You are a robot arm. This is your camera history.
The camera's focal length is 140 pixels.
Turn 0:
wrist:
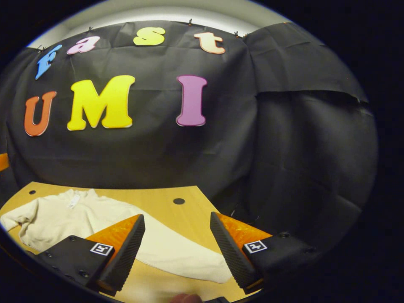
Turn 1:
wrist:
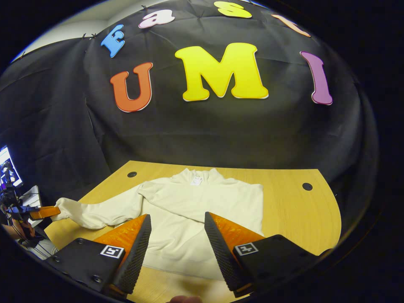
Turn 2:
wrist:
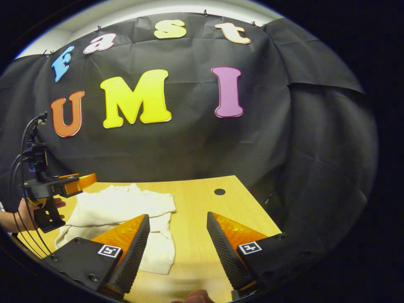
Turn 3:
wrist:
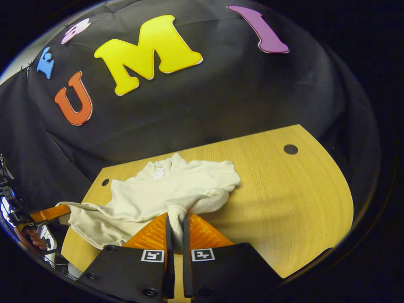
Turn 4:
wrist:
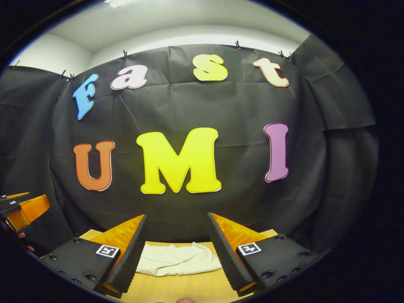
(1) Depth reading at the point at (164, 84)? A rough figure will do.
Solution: 59 centimeters.
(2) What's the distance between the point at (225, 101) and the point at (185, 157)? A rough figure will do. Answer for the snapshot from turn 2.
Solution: 38 centimeters.
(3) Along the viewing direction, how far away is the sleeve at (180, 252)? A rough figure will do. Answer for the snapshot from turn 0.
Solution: 28 centimeters.
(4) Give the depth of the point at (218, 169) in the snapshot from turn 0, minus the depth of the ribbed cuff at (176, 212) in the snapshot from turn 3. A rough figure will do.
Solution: 65 centimeters.
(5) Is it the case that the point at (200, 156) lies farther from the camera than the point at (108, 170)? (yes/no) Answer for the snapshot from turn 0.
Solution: Yes.
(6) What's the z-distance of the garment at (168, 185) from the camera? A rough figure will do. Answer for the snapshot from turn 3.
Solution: 44 centimeters.
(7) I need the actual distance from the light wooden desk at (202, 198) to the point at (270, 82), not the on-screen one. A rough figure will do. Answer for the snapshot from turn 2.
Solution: 83 centimeters.
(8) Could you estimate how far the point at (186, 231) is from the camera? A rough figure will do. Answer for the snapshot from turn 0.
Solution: 38 centimeters.
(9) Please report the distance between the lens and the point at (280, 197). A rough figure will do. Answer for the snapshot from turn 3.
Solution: 30 centimeters.
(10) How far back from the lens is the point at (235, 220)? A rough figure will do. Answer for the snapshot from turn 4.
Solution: 56 centimeters.
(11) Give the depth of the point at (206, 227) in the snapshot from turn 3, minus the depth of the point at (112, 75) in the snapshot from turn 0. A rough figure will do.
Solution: -36 centimeters.
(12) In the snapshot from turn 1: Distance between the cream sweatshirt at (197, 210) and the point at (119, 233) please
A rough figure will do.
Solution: 34 centimeters.
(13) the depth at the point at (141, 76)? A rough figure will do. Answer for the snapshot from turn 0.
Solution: 53 centimeters.
